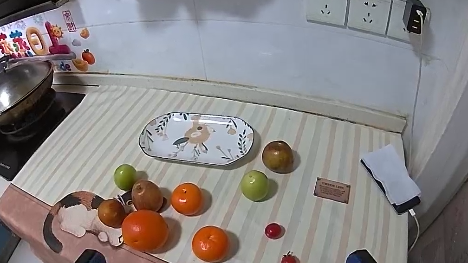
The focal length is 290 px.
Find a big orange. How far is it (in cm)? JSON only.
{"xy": [143, 228], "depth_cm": 48.2}
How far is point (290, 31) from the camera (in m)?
0.589
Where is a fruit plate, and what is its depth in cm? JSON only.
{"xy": [216, 140], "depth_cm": 68.3}
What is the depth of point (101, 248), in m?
0.524
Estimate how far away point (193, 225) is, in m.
0.546
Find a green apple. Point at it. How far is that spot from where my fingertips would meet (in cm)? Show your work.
Where the fingertips would meet: pixel (228, 249), depth ≈ 12.9 cm
Green apple: pixel (254, 184), depth ≈ 53.8 cm
Ahead = object depth - fingertip depth = 53.8 - 12.9 = 40.9 cm
Right of the fingertips ≈ 5.3 cm
Down from the fingertips ≈ -0.9 cm
Distance = √(ahead² + right² + down²) = √(40.9² + 5.3² + (-0.9)²) = 41.3 cm
